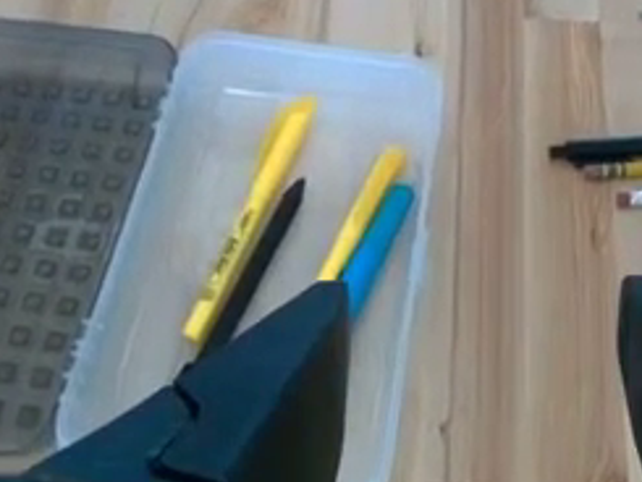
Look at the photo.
**Question:** Estimate how far from the lens pixel (310, 373) is. [cm]
**Answer:** 8.3 centimeters.

**Question:** Distance, pixel (507, 226) to pixel (428, 341) in cm?
**Answer:** 7.2 centimeters.

**Question:** please estimate depth for pixel (428, 341)
[cm]
**Answer:** 39.1 centimeters.

**Question:** What's the distance to pixel (472, 24) from the camera position in cm?
**Answer:** 47.5 centimeters.

**Question:** How far from the camera would you say pixel (106, 171) is in cm?
**Answer:** 44.4 centimeters.

**Question:** From the camera, how far is pixel (161, 347) in cm?
**Answer:** 39.9 centimeters.

